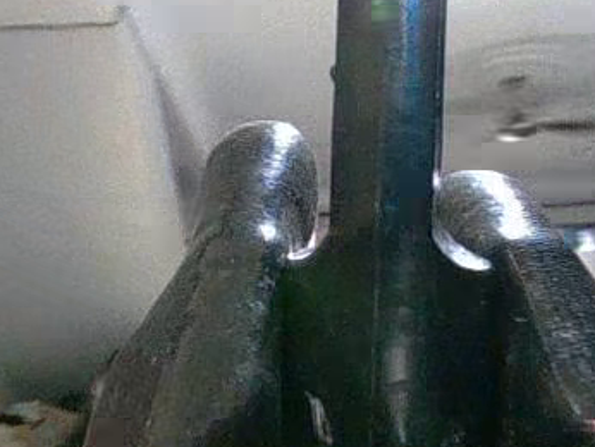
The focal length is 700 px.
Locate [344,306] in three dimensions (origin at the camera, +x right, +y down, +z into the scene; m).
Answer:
(0.005, 0.008, 0.070)

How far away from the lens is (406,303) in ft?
0.23

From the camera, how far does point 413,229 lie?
0.07 metres

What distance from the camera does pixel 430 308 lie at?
6.9 cm

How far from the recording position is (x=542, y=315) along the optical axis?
63mm

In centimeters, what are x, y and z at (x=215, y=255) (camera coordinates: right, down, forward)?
(-0.8, 0.3, 6.9)

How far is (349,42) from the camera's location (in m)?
0.07

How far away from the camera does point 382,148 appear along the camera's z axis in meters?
0.07

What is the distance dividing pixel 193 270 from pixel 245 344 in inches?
0.49

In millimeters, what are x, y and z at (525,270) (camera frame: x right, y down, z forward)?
(22, 5, 68)

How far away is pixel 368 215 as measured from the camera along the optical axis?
0.07 metres

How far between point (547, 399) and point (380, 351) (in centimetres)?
1.6

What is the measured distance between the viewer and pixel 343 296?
0.07 meters

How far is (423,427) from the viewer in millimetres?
69

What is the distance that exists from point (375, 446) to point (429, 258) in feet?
0.06
